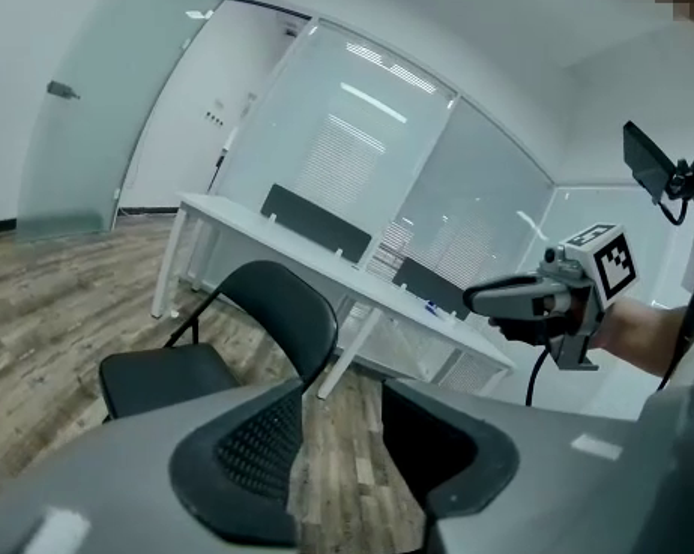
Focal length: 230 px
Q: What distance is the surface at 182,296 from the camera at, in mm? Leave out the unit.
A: 1407
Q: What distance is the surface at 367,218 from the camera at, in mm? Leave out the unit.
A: 1588
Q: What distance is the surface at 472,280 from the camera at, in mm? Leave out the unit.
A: 1804
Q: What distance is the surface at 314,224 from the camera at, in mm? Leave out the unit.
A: 1546
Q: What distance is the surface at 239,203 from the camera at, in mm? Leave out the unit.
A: 1468
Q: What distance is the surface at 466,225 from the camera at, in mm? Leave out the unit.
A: 1676
